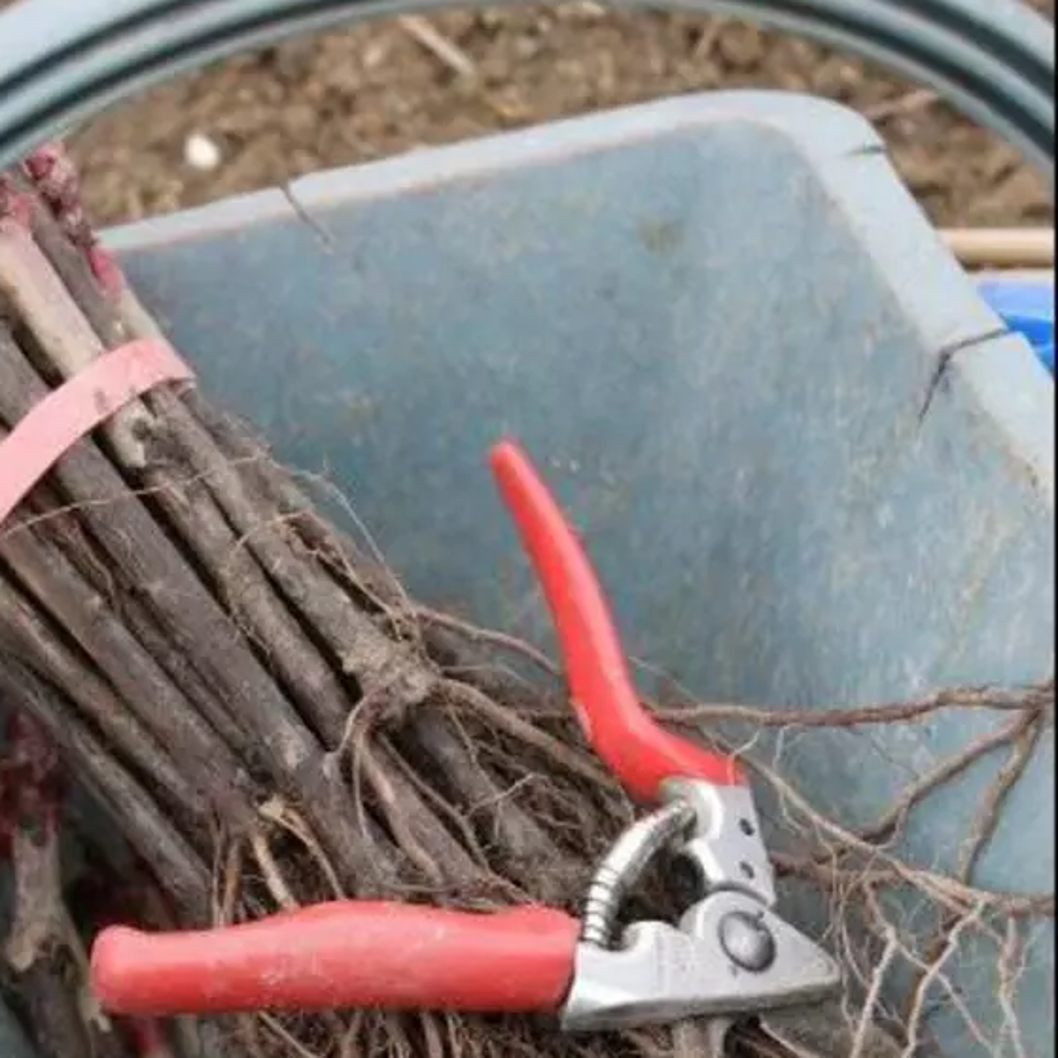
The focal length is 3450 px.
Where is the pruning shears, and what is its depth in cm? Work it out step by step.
Location: (544, 937)
Endpoints: (91, 975), (771, 864)
Span in pixels = √((771 − 91)² + (975 − 864)²) = 689 px
True span ≈ 16.7 cm
Distance from the camera = focal length × true span ÷ span in pixels = 3450 × 16.7 ÷ 689 = 83.6 cm
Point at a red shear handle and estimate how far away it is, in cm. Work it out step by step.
Location: (345, 964)
Endpoints: (91, 973), (572, 952)
Span in pixels = √((572 − 91)² + (973 − 952)²) = 481 px
True span ≈ 11.4 cm
Distance from the camera = focal length × true span ÷ span in pixels = 3450 × 11.4 ÷ 481 = 81.8 cm
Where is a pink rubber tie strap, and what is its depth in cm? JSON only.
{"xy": [35, 462], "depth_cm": 87.5}
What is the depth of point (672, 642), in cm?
101.1
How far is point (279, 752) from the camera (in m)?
0.872
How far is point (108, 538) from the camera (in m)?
0.881
